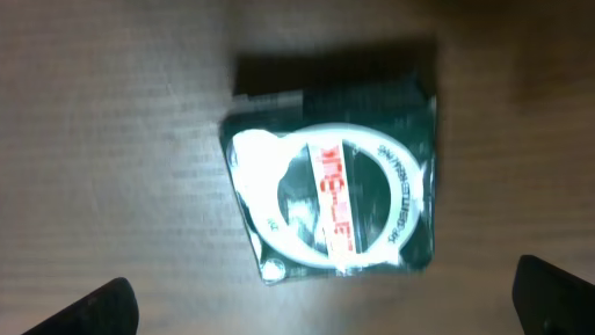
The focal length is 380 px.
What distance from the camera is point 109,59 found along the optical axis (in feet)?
0.400

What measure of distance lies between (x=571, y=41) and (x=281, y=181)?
3.96 inches

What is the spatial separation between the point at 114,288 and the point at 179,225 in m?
0.066

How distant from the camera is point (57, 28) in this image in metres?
0.117

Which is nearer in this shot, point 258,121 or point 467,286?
point 258,121

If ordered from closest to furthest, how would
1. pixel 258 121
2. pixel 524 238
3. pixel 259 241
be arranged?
pixel 258 121 < pixel 259 241 < pixel 524 238

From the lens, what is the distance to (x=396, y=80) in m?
0.120

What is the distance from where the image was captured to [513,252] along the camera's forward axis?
157 millimetres

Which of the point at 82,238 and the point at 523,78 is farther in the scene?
the point at 82,238

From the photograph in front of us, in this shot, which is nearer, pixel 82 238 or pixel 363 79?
pixel 363 79

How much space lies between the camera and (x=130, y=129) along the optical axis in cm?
13.4

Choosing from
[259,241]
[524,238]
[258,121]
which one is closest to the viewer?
[258,121]

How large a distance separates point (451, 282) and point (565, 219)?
5.3 cm

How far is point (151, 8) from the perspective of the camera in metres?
0.114

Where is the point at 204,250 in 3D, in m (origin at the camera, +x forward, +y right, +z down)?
(0.162, -0.039, 0.036)

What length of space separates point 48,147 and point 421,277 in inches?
6.27

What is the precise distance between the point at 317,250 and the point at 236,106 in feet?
0.185

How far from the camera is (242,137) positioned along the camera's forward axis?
0.108 metres

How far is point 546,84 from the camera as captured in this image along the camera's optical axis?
0.394 ft

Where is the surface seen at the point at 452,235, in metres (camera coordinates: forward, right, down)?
(0.154, 0.065, 0.028)

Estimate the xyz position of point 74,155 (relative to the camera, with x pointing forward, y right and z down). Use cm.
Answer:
(14.1, -8.2, -0.4)

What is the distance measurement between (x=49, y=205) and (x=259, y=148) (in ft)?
0.328

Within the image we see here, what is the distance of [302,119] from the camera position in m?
0.106
